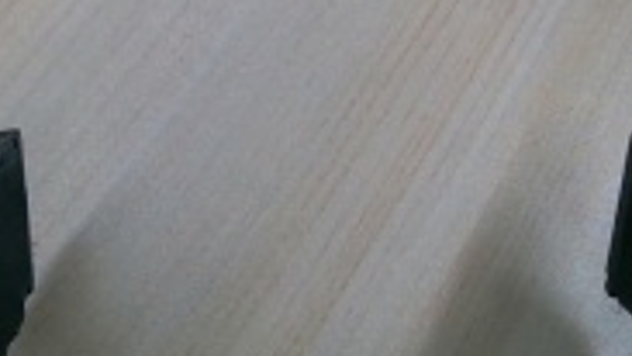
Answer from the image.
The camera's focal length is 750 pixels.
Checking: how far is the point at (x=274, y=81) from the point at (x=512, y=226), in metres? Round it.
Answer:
It's about 0.04 metres.
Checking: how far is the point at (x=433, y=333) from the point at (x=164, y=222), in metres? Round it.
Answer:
It's about 0.04 metres.
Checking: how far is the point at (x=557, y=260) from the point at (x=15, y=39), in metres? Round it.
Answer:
It's about 0.09 metres.
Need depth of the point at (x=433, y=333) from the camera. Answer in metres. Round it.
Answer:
It's 0.11 metres away.
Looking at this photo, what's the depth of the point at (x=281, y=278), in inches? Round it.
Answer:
The point at (x=281, y=278) sits about 4 inches away.
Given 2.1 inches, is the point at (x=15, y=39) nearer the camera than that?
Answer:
No.
